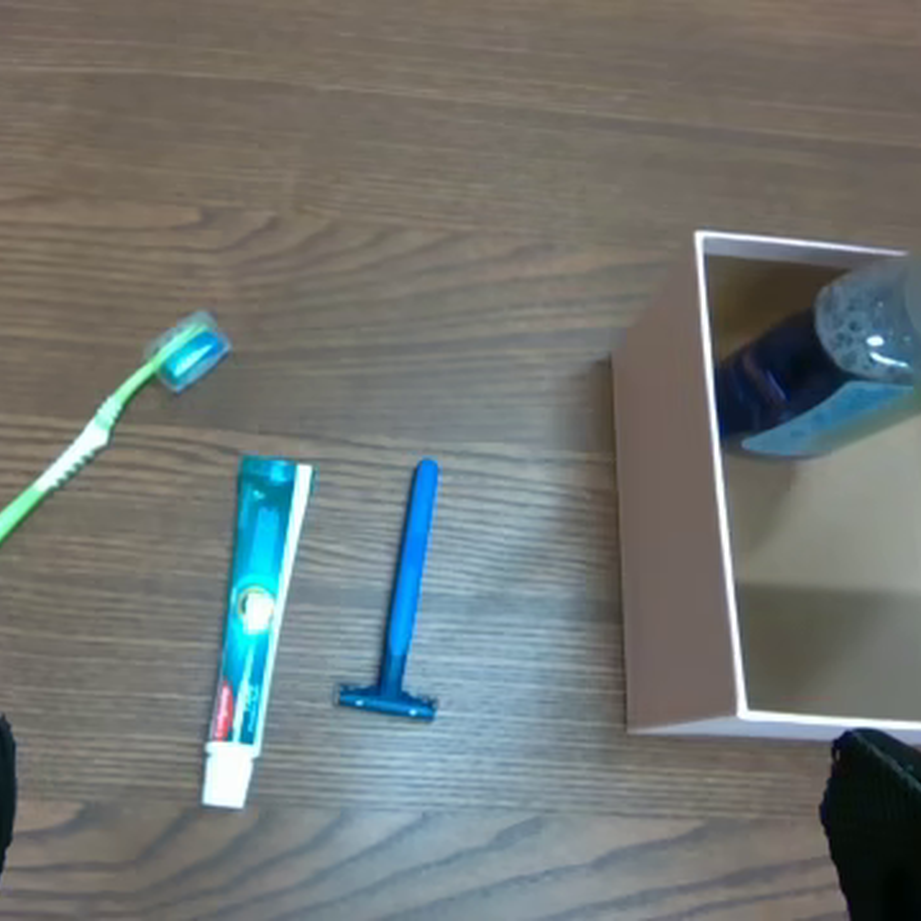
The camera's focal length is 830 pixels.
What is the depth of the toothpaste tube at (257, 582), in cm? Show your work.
Physical span ≈ 14.6 cm
Opposite edges: (220, 807), (278, 458)
Span in pixels = √((278 - 220)² + (807 - 458)²) = 354 px
Depth = focal length · physical span / span in pixels = 830 · 14.6 / 354 = 34.2 cm
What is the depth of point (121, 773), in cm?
32.8
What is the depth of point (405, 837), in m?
0.332
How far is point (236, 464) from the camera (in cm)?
37.9
